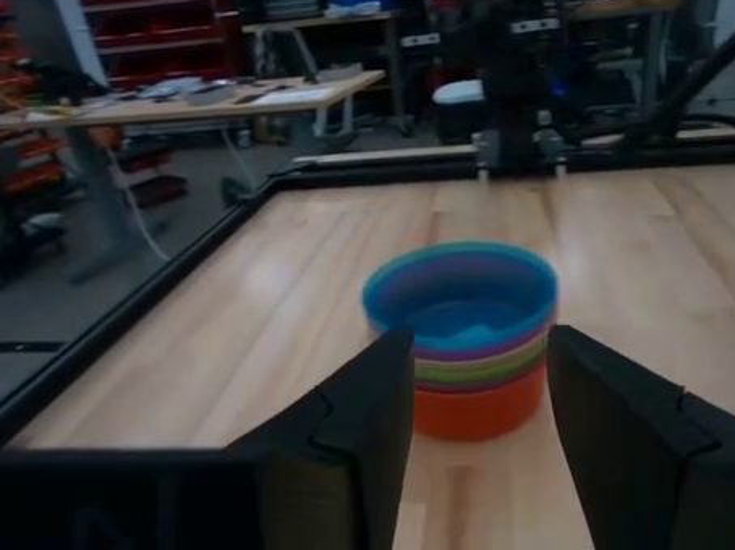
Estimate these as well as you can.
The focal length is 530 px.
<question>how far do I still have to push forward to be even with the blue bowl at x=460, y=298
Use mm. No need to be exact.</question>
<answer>249 mm</answer>
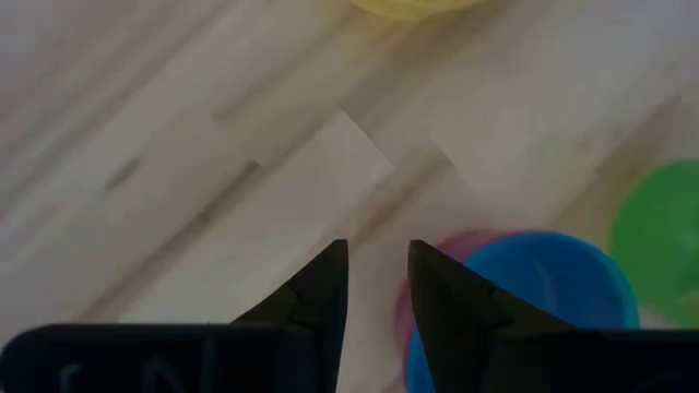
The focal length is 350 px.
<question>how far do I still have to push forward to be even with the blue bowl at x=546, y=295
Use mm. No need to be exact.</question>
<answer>81 mm</answer>
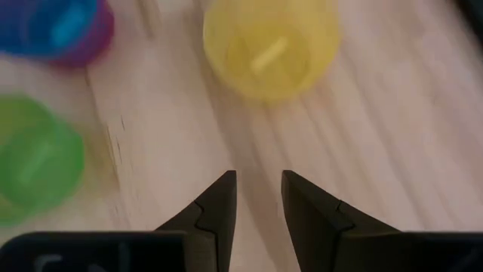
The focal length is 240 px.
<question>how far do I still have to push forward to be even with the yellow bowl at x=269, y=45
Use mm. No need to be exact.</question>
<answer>187 mm</answer>
